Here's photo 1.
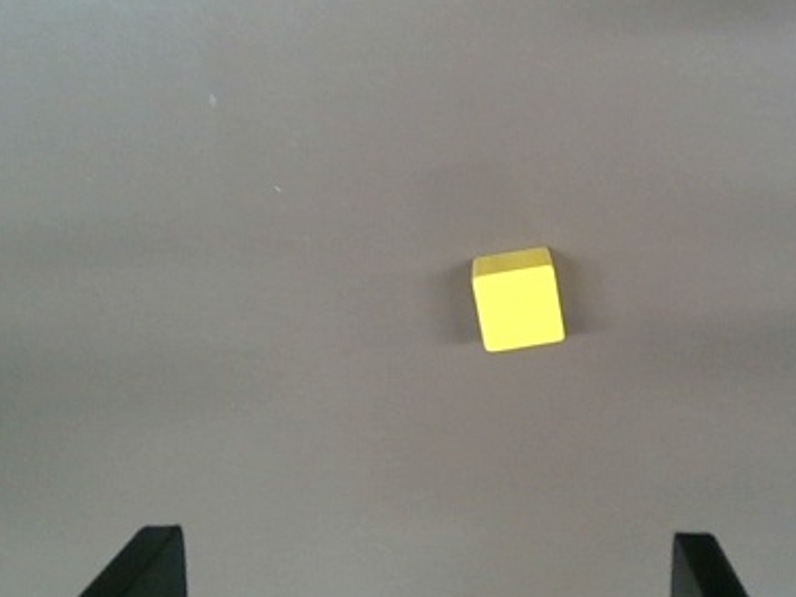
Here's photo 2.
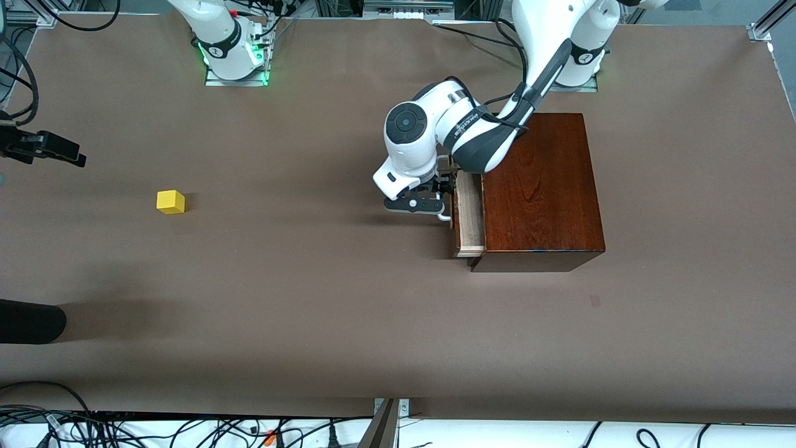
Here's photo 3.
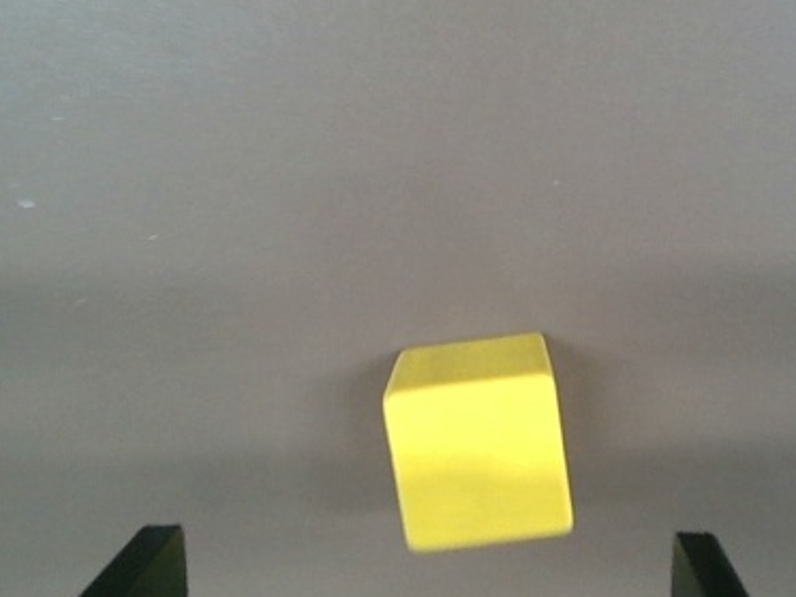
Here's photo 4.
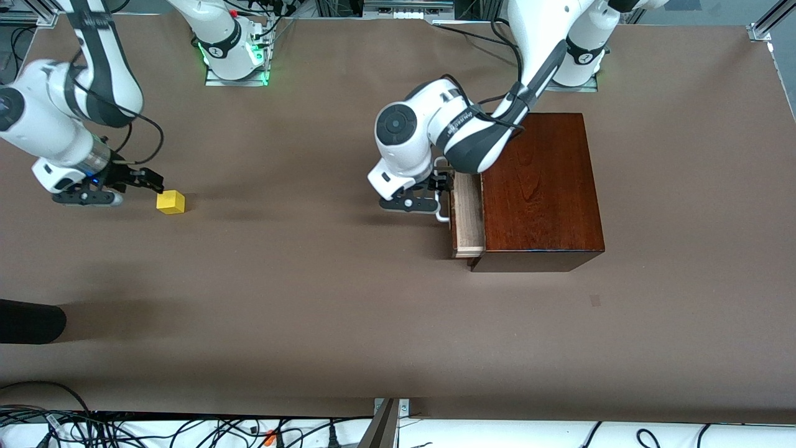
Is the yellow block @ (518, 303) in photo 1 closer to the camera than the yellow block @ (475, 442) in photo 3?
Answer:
No.
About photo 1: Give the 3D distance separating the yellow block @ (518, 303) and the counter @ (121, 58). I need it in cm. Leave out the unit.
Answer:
29
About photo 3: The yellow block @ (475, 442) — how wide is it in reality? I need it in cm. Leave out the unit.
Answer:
5
